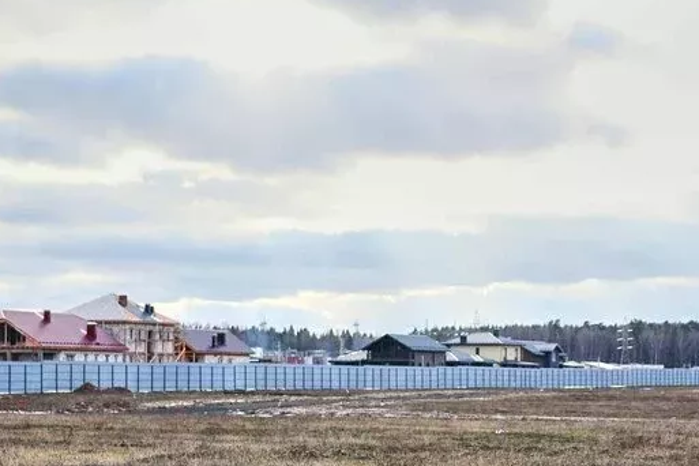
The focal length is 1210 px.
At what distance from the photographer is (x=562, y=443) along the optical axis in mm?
43776

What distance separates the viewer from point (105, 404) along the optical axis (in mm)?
76585

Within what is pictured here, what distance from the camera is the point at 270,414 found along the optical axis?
63.8m

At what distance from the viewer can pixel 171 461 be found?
3472 cm

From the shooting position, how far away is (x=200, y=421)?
184 feet

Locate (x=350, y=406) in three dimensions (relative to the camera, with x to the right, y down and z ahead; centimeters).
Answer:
(9, 1094, 7580)

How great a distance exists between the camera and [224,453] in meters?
37.7

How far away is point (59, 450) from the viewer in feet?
125

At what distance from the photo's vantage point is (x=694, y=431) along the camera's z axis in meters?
53.2

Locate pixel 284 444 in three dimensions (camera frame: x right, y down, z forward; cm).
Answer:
(-223, 722, 4105)

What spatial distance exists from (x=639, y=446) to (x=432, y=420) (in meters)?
17.7

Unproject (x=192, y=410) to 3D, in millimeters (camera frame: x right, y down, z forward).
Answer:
(-8850, 10090, 68698)

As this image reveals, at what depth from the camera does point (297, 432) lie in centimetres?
4808
